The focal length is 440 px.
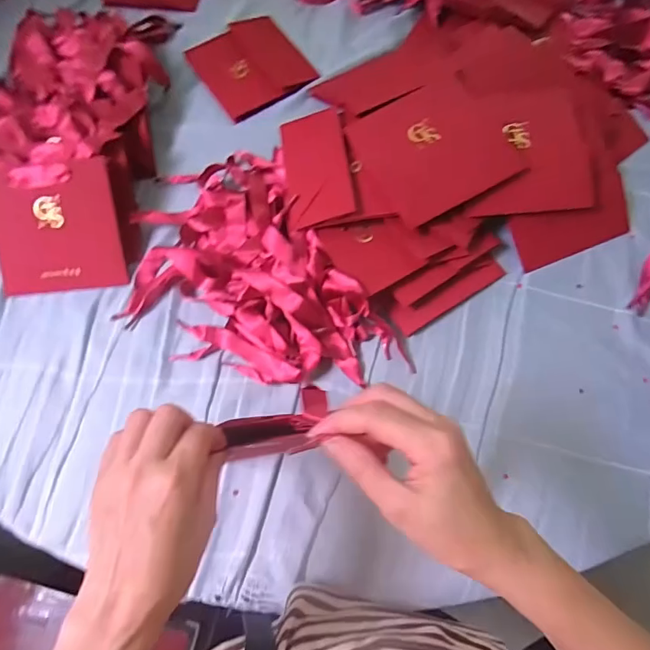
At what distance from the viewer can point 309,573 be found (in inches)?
16.23

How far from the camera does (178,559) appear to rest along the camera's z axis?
0.25 m

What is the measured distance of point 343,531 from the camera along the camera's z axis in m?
0.42

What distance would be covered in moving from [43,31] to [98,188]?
22.2cm

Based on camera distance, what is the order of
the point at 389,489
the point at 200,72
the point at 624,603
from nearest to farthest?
the point at 389,489 → the point at 200,72 → the point at 624,603

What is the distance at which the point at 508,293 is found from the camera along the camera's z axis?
49.6 cm

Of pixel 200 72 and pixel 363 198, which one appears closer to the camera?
pixel 363 198

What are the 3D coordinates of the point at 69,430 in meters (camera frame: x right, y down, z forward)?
(-0.264, 0.109, 0.461)

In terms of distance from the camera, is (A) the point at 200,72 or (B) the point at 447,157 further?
(A) the point at 200,72

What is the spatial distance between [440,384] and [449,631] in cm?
21.5

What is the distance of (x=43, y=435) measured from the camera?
0.46m

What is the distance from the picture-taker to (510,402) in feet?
1.51

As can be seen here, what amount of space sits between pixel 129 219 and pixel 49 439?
9.79 inches

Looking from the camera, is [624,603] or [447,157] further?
[624,603]

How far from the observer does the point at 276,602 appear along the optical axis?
0.41 meters

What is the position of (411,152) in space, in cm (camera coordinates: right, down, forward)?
(9.3, -18.4, 47.4)

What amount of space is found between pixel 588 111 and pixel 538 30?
0.14m

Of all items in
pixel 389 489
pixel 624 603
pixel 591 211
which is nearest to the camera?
pixel 389 489

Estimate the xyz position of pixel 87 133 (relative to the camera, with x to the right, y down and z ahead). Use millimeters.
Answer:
(-263, -213, 494)

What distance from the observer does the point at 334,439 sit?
0.857ft

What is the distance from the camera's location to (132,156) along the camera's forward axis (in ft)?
1.76

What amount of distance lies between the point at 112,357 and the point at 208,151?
0.28 metres

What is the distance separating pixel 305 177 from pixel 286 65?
22.5 cm
